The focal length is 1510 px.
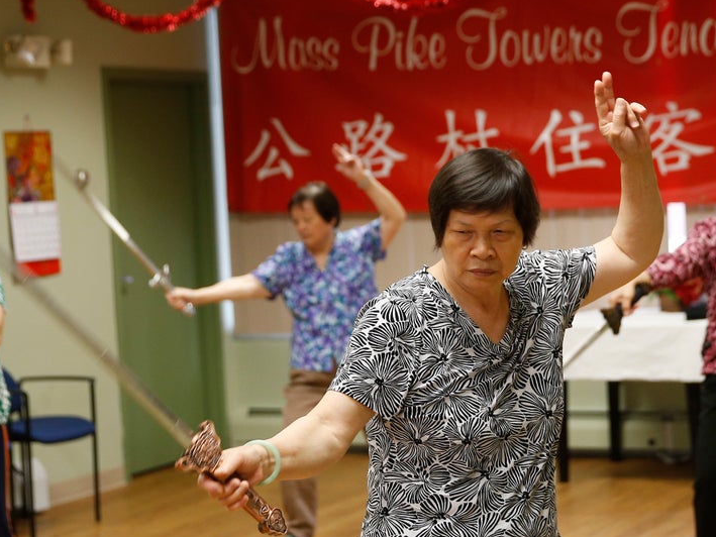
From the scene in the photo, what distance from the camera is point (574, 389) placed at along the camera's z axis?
26.1 ft

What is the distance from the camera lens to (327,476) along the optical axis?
25.7ft

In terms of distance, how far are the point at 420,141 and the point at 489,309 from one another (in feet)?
18.9

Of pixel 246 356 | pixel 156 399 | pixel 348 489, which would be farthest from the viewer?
pixel 246 356

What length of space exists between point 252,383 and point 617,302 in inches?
180

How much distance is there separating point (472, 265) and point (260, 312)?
6473 mm

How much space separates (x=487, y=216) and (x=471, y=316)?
0.55ft

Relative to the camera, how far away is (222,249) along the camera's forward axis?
8.79 metres

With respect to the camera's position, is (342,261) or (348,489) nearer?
(342,261)

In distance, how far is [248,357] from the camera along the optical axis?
28.9 feet

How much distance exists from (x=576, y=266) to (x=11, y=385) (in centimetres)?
490

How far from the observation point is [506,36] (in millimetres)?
7912

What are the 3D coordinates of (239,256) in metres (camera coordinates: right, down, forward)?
(-0.68, -0.07, 8.76)

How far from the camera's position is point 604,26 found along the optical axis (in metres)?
7.67

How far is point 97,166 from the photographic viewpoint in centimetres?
787

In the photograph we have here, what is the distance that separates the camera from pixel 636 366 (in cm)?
708

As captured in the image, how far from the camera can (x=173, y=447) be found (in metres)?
8.41

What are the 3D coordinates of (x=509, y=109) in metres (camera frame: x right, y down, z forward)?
(0.80, -0.84, 7.96)

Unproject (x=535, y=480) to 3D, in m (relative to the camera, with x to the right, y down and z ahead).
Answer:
(0.28, 0.34, 2.41)

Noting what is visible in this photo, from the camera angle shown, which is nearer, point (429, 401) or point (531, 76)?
point (429, 401)

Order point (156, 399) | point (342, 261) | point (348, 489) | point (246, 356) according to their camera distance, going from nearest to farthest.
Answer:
point (156, 399) → point (342, 261) → point (348, 489) → point (246, 356)

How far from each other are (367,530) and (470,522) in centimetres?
19

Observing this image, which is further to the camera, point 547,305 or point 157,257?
point 157,257
